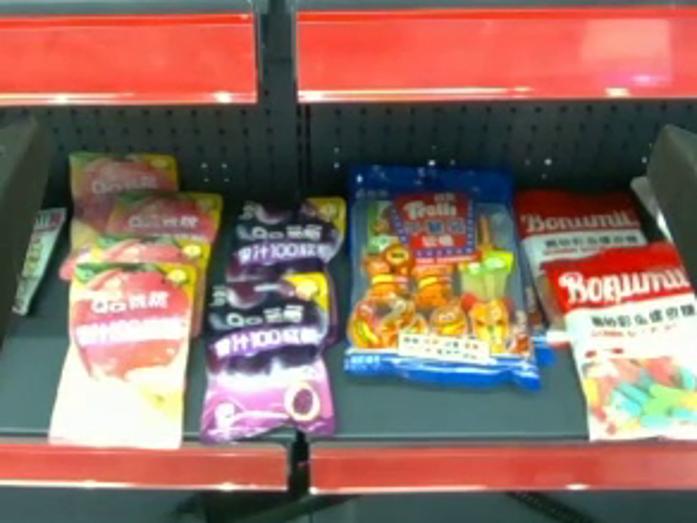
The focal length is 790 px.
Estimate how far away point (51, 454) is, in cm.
62.9
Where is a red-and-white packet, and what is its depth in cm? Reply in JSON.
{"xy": [655, 378], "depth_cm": 63.7}
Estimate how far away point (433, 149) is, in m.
0.79
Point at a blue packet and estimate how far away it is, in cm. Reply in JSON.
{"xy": [442, 330], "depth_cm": 65.8}
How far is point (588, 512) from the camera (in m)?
0.95
